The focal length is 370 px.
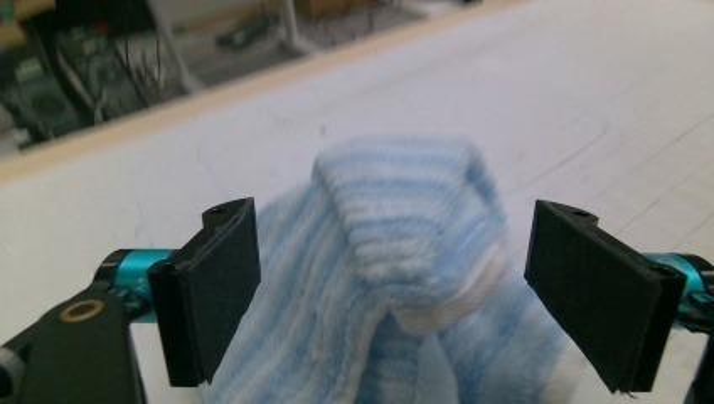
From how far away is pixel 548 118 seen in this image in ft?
0.963

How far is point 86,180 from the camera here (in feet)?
0.902

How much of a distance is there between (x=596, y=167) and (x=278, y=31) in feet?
7.110

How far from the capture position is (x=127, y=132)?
330 millimetres

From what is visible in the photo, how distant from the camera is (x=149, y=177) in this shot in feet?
0.896

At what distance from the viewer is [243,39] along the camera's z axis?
6.708 ft

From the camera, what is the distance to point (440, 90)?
33.5 centimetres

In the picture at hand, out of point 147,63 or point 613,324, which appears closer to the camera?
point 613,324

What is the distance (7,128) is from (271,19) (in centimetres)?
146.2

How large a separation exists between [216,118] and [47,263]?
0.165m

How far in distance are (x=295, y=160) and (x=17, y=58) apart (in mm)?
1517

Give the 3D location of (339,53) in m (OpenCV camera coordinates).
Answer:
(-0.021, -0.175, 0.428)

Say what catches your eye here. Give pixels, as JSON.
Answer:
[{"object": "striped towel", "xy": [404, 278]}]

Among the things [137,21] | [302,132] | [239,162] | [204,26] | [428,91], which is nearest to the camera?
[239,162]

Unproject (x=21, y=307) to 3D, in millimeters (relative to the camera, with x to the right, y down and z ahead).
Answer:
(-186, 58, 201)

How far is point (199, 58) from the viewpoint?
1967 millimetres

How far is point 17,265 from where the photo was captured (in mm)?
222

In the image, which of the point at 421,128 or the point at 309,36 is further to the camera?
the point at 309,36
